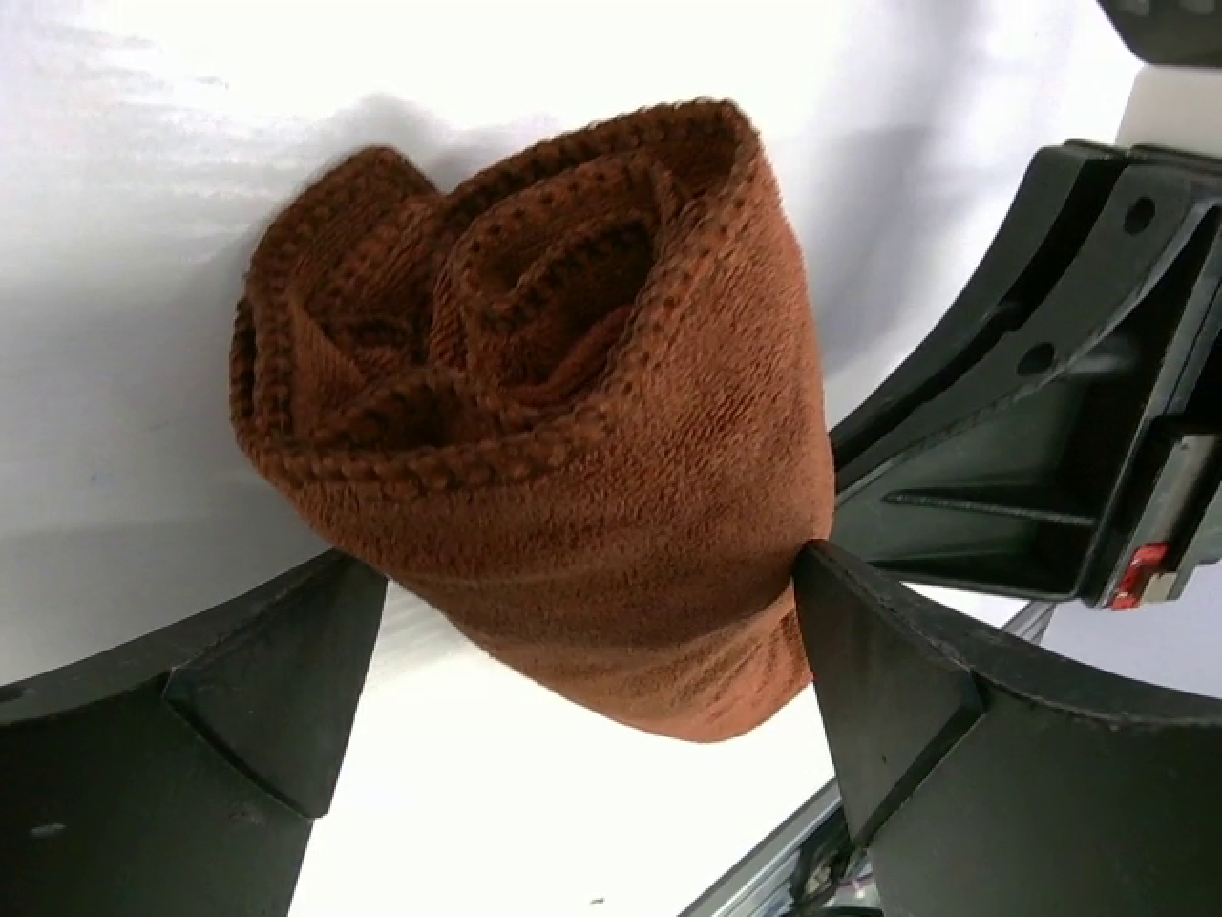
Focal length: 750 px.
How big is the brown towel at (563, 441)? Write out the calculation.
Physical span ≈ 8.3 cm
Edge pixels: (275, 483), (819, 404)
Span in the image = sqrt((819 - 275)^2 + (483 - 404)^2) = 550 px
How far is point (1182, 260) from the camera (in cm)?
15.1
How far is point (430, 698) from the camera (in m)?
0.187
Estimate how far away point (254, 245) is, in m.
0.116
